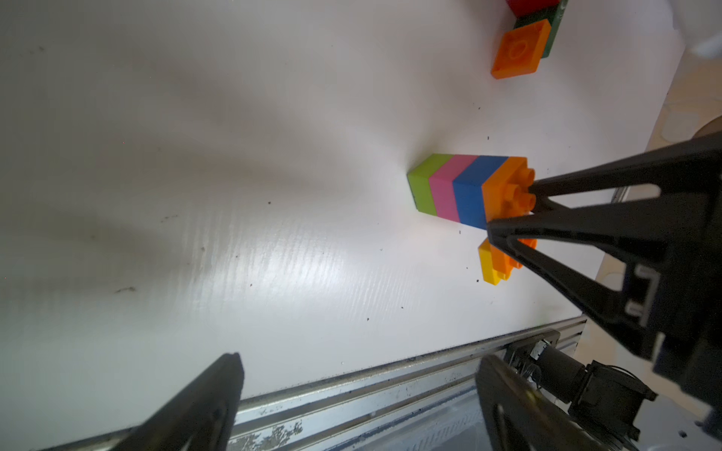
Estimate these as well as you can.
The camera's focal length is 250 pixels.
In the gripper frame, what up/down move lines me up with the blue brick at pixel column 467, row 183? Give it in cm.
4 centimetres up
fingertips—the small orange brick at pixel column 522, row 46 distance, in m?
Roughly 0.24 metres
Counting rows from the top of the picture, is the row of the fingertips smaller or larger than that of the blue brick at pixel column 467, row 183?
Larger
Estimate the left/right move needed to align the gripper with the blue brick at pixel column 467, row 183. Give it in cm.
7 centimetres right
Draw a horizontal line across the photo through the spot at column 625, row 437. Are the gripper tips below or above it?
Above
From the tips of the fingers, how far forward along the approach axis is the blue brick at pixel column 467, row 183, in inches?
Roughly 3 inches
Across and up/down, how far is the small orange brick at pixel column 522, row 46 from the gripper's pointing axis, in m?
0.12 metres right / 0.12 metres up
